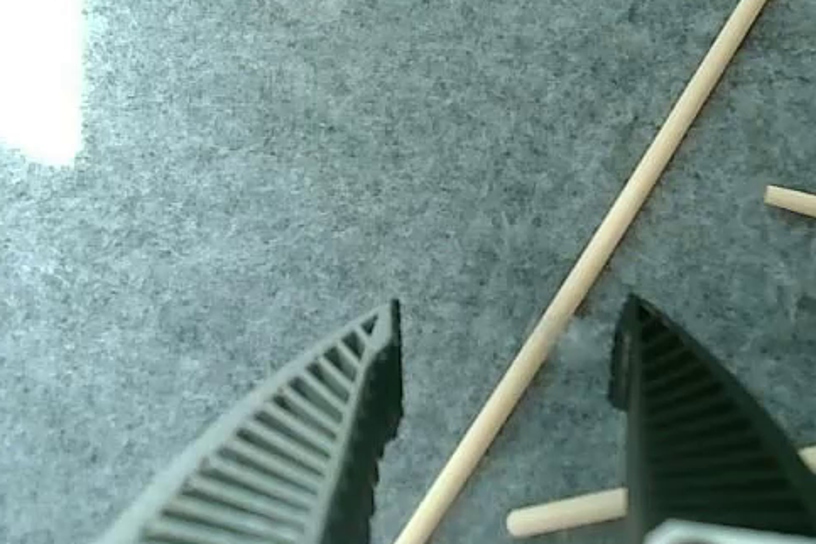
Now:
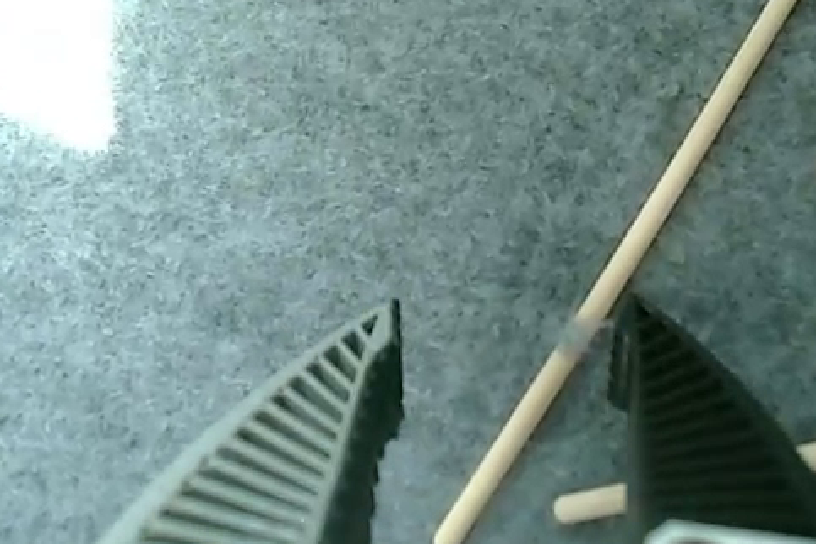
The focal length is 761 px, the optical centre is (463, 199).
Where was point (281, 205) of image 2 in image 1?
[245, 223]
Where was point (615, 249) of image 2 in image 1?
[570, 270]
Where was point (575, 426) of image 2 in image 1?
[529, 442]
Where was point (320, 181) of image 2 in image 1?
[284, 200]
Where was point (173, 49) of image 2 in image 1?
[141, 68]
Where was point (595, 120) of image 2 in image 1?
[553, 145]
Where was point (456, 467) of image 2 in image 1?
[413, 482]
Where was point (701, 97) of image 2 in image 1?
[655, 125]
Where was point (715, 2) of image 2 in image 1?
[669, 34]
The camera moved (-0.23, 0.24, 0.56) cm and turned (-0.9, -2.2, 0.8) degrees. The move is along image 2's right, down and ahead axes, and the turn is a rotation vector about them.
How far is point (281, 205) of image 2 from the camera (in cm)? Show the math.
Match in image 1: (245, 223)
Lens distortion: small
Corrected for the turn = (245, 223) rotated by (0.9, 2.2, -0.8) degrees = (277, 214)
Parallax in y = 214 − 205 = 9 px, too small to triangulate
Depth ≈ 19.2 cm
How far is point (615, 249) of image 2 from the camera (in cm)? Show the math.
Match in image 1: (570, 270)
Lens distortion: small
Corrected for the turn = (570, 270) rotated by (0.9, 2.2, -0.8) degrees = (601, 257)
Parallax in x = 601 − 615 = -14 px
Pixels from centre = 601 − 463 = 138 px
Depth = (focal length × move right − pixels from centre × move ahead) / parallax = (761 × (-0.23) − 138 × 0.56) / (-14) = (-175.03 − 77.28) / (-14) = -252.31 / (-14) = 18.0 cm
